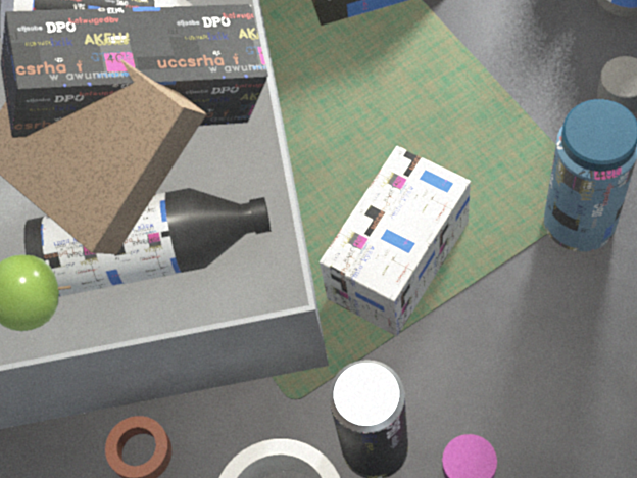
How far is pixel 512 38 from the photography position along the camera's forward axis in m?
1.123

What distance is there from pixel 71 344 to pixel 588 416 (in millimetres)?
430

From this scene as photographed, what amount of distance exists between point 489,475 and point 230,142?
0.381m

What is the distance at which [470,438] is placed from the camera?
937 millimetres

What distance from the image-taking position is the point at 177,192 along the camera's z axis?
1.006 meters

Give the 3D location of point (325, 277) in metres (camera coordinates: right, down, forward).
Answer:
(0.005, 0.031, 0.977)

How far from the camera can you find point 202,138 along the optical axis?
1.099 metres

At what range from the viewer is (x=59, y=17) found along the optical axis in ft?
3.112

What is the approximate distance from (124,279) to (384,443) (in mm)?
274

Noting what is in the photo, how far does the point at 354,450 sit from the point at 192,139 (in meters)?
0.355

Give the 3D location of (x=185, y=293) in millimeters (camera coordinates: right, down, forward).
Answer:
(-114, 47, 1032)

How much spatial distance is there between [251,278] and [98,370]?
17.2 centimetres

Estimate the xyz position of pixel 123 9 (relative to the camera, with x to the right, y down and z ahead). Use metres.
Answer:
(-0.157, -0.184, 0.969)

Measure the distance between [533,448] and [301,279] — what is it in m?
0.237

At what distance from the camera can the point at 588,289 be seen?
1007mm

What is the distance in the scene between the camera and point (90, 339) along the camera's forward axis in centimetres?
102.1

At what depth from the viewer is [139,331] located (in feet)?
3.347

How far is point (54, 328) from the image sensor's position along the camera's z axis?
1.028m
